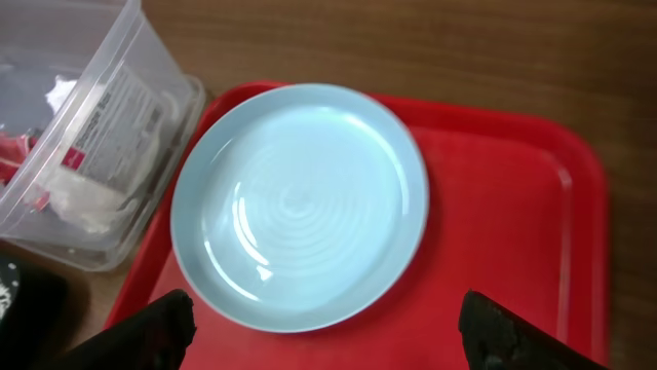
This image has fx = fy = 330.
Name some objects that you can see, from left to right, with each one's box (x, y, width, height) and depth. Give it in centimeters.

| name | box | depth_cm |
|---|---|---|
| clear plastic container | [0, 0, 205, 270] | 21.7 |
| black object | [0, 254, 68, 116] | 23.5 |
| white plastic packet | [25, 68, 139, 166] | 22.5 |
| red tray | [107, 82, 501, 288] | 22.6 |
| light blue plate | [171, 84, 257, 249] | 25.3 |

